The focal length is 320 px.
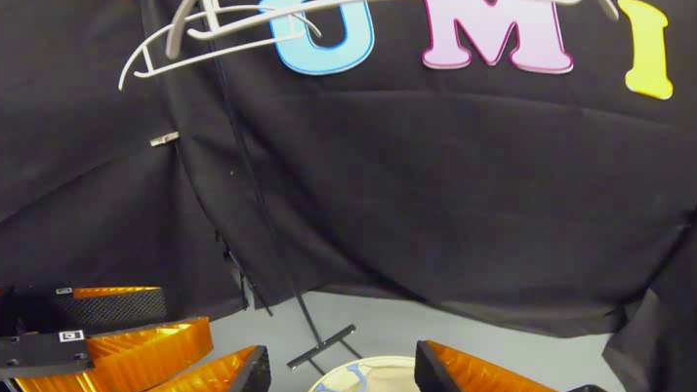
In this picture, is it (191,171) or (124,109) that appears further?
(191,171)

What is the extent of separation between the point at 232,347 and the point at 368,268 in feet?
2.133

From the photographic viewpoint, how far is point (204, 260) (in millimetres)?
1108

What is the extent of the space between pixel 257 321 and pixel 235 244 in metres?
0.377

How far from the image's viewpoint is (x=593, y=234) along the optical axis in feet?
2.202

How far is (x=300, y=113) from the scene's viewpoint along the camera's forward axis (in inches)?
32.39

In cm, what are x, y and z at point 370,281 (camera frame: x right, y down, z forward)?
(8.5, 36.3, 113.0)

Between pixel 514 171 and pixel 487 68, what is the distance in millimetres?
285

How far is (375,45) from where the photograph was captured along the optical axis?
2.116 feet

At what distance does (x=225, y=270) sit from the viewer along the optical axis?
1184mm

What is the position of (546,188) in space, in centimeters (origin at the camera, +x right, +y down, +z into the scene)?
(49.8, -2.7, 67.3)

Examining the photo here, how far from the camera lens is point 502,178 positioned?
28.04 inches

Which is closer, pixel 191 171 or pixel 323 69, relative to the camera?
pixel 323 69

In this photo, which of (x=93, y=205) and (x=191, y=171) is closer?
(x=93, y=205)

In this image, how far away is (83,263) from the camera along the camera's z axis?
28.83 inches

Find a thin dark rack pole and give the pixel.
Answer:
[307, 312]

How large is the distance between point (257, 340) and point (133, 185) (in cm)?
79.1

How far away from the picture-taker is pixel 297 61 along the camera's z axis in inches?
28.87
